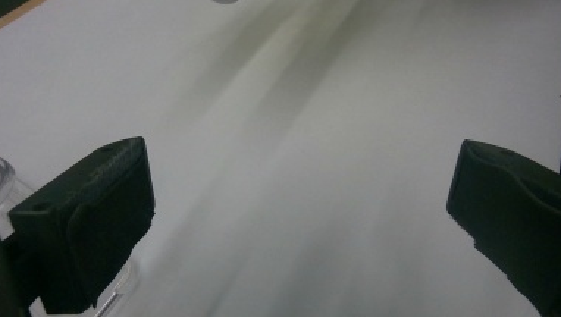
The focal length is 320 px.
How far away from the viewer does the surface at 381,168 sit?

The z-distance from the camera to the surface at 381,168 is 16.5 centimetres.

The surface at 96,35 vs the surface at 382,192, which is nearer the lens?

Looking at the surface at 96,35 and the surface at 382,192, what sits nearer the lens is the surface at 382,192.

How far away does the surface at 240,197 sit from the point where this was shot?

The surface at 240,197 appears at a camera distance of 16.7 centimetres.

